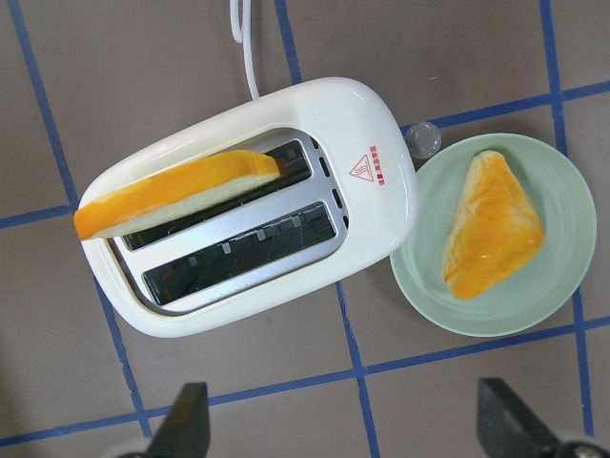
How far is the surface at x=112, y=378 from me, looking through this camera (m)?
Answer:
0.484 meters.
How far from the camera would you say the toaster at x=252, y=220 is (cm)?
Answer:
28.6 centimeters.
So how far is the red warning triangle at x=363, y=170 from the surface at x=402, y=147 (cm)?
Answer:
2.8 centimeters.
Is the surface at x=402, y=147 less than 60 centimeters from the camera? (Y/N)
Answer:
Y.
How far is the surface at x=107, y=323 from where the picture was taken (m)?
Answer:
0.472 meters.
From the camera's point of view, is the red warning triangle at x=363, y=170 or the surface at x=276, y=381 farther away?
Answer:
The surface at x=276, y=381.
